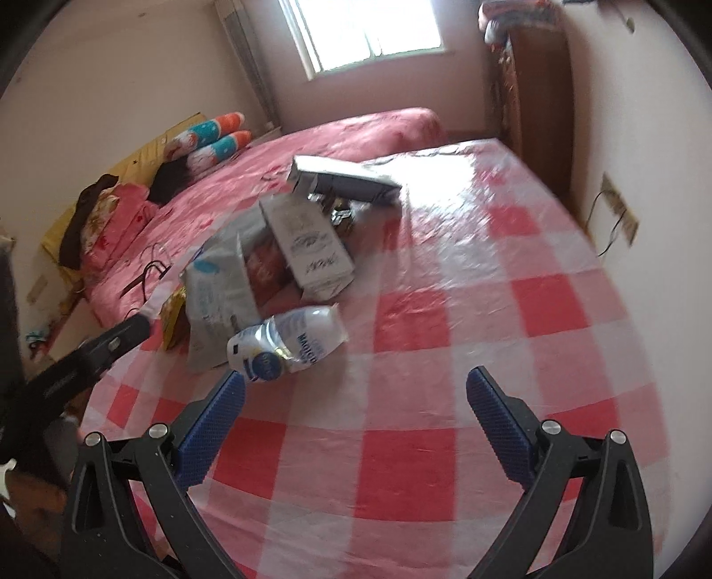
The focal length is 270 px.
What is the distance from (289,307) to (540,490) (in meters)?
0.245

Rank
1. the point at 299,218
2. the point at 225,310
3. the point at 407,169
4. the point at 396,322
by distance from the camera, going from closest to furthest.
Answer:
the point at 396,322, the point at 225,310, the point at 299,218, the point at 407,169

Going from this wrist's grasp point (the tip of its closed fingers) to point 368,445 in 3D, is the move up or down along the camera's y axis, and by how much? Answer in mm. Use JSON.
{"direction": "down", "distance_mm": 55}

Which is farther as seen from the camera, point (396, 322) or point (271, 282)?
point (271, 282)

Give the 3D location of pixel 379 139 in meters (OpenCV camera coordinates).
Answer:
(0.079, -0.595, 0.928)

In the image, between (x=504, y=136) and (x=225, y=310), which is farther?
(x=504, y=136)

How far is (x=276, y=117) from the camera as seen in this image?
2.531 m

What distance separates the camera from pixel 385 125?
1077 millimetres

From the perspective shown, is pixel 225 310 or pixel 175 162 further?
pixel 175 162

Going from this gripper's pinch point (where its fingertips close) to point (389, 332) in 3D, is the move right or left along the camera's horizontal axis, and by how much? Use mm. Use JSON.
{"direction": "right", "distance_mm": 22}

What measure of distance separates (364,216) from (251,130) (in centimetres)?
295.7

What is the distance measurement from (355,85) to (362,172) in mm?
2559

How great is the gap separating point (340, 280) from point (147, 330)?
0.166 meters

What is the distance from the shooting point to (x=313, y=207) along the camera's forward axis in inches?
11.05

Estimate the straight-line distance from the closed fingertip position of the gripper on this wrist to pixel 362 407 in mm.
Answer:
54

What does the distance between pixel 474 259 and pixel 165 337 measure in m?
0.344

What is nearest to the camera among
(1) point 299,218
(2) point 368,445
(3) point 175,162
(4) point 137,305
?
(2) point 368,445

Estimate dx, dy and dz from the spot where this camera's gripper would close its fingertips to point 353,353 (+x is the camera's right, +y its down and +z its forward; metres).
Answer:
(-0.005, 0.007, 0.072)

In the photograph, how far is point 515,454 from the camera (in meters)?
0.063

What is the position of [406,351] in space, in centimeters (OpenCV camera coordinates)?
(3.4, 3.9, 18.9)

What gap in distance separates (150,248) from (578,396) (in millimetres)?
1438

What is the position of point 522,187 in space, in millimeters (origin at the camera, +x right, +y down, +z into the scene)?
(211, -140, 290)

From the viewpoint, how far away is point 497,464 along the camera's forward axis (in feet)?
0.385

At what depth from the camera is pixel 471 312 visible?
0.638 ft

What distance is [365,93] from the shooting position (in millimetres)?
2103

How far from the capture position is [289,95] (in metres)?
2.325

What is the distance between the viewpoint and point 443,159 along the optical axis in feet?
1.318
